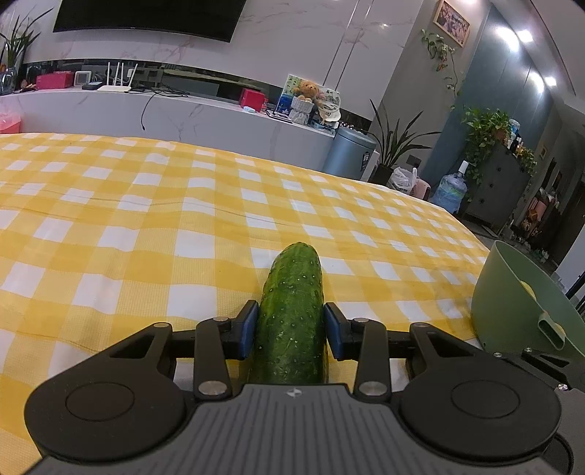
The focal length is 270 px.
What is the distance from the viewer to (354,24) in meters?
1.393

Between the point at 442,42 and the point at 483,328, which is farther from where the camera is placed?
the point at 442,42

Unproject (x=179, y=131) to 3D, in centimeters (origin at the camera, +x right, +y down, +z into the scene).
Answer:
(-64.0, -63.5, 134.6)

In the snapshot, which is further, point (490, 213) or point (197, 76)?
point (490, 213)

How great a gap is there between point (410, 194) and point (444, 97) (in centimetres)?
98.3

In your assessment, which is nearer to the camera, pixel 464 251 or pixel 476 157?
pixel 464 251

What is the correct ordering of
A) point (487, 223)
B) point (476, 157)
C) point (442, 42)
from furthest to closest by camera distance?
point (487, 223) > point (476, 157) > point (442, 42)

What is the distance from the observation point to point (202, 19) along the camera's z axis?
110.3 cm

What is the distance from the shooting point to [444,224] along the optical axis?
1.735 ft

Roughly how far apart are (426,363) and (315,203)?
30.6 centimetres

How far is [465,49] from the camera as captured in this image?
1.626m

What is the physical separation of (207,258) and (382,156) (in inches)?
81.70

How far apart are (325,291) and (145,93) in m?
1.549

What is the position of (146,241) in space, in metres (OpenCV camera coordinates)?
(-0.115, -0.002, 0.192)

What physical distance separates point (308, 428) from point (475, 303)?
0.874 ft

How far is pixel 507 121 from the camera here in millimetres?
1996

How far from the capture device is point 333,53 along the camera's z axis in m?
1.515

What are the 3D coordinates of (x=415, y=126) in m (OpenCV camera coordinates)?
(1.047, -1.017, 2.043)

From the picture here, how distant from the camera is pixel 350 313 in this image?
0.207m

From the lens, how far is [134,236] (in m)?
0.191

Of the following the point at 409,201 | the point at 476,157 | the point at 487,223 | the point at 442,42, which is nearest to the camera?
the point at 409,201

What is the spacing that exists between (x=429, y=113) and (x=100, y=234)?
2.511 meters

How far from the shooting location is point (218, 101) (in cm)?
149.7
